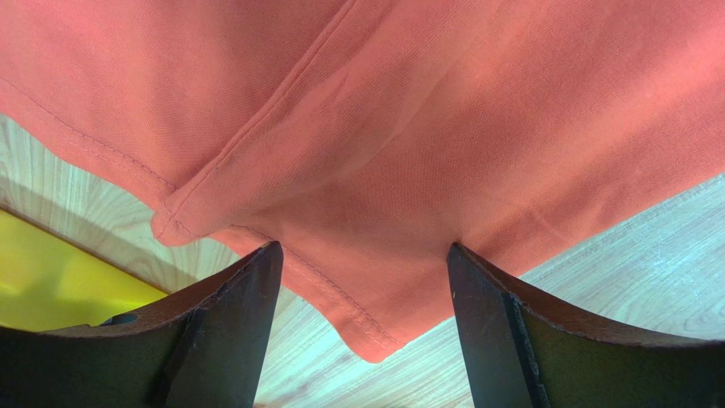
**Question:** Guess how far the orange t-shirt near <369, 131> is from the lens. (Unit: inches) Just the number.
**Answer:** 4.9

